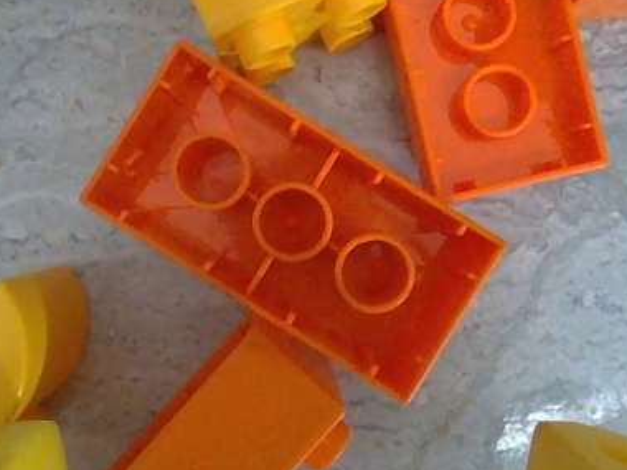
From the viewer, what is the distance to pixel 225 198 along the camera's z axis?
0.369 ft

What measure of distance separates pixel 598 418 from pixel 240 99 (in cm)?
9.4

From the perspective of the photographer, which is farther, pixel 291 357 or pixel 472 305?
pixel 472 305

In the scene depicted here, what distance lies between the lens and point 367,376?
106 mm

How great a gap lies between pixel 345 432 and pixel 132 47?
0.08 meters

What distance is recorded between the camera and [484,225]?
0.13 m

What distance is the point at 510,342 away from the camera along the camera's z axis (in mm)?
131

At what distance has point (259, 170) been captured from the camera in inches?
4.47

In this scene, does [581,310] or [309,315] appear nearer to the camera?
[309,315]

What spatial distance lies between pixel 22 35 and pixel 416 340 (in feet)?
0.31

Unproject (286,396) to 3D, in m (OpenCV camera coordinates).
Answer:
(-0.004, 0.025, 0.101)

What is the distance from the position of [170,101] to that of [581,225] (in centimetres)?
8.3

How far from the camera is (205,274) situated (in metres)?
0.10

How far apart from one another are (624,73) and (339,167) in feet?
0.21

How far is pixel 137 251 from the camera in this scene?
0.13 metres

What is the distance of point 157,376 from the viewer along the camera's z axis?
12.9 centimetres

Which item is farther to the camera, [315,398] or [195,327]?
[195,327]

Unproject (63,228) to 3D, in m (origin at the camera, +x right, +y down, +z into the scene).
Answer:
(-0.050, -0.001, 0.127)

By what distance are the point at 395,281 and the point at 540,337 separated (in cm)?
4.0

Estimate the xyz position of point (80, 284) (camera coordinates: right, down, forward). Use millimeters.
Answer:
(-46, 10, 125)

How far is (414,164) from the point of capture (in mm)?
128
